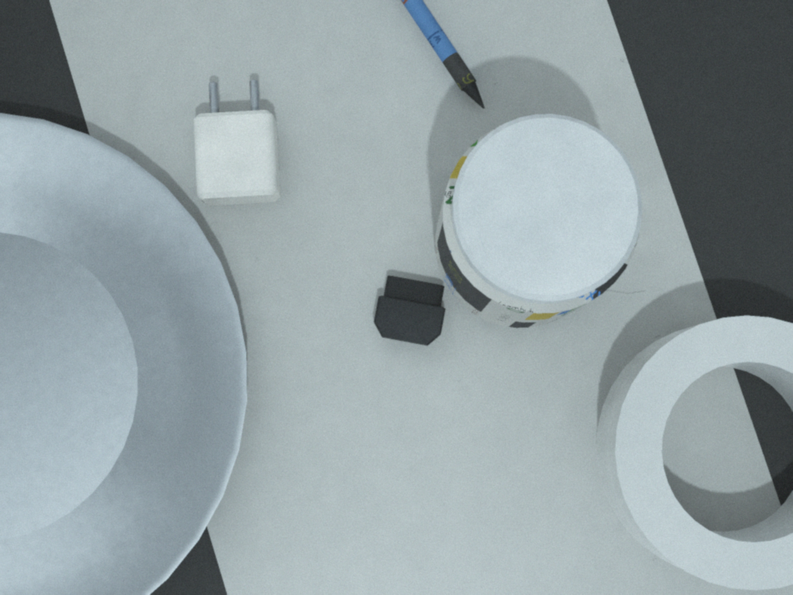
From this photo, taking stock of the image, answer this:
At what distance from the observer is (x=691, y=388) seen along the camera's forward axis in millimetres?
570

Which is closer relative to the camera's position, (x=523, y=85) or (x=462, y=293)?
(x=462, y=293)

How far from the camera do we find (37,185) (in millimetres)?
565

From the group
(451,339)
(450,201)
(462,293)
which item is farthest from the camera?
(451,339)

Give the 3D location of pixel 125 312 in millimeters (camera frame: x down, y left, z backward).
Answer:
(7, 125, -567)

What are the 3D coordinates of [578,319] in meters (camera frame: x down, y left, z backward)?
(0.010, -0.085, -0.573)

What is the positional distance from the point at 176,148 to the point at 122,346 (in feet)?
0.318

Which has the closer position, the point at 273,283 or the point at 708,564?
the point at 708,564

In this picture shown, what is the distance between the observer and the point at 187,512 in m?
0.545

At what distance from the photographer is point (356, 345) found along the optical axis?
0.571 m

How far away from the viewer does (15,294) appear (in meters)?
0.568

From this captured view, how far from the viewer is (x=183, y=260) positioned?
1.827 feet

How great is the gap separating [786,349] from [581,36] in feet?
0.582

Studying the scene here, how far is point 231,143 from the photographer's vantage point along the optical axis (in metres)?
0.556

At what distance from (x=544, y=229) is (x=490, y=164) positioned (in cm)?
3.3

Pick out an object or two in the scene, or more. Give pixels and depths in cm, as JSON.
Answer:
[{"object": "jar", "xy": [537, 220], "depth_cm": 47.0}]

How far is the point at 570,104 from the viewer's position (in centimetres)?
58.3

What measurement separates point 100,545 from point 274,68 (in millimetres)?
235
